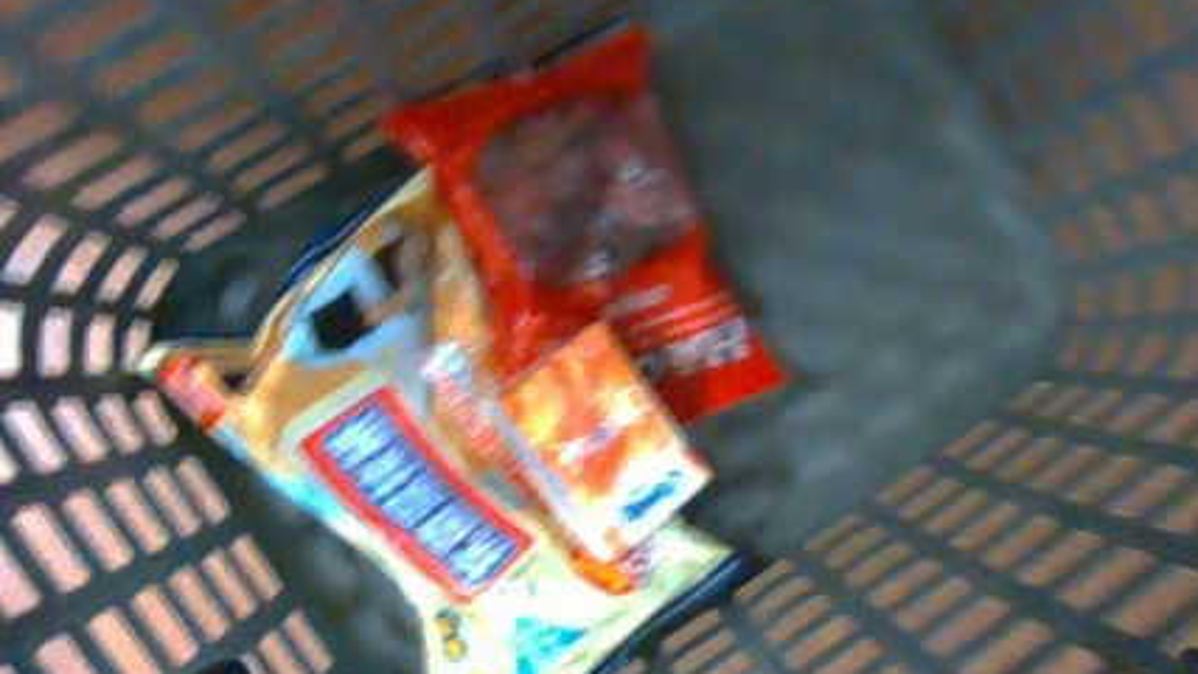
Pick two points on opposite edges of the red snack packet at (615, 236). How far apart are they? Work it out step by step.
Physical size ≈ 8.9 cm
Edges: (487, 289), (695, 204)
Size in pixels = √((695 - 487)² + (289 - 204)²) = 225 px
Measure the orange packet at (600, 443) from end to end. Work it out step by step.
Physical size ≈ 7.4 cm
Edges: (542, 360), (658, 526)
Size in pixels = √((658 - 542)² + (526 - 360)²) = 203 px
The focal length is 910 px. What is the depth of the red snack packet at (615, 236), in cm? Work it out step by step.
Depth = focal length × physical size / size in pixels = 910 × 8.9 / 225 = 36.0 cm
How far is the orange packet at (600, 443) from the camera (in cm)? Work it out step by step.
Depth = focal length × physical size / size in pixels = 910 × 7.4 / 203 = 33.2 cm
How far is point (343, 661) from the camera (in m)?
0.356
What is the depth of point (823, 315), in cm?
40.4
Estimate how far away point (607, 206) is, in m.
0.355
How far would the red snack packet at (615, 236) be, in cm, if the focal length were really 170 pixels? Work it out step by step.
Depth = focal length × physical size / size in pixels = 170 × 8.9 / 225 = 6.7 cm
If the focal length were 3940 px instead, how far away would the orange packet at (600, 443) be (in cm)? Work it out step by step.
Depth = focal length × physical size / size in pixels = 3940 × 7.4 / 203 = 143.6 cm
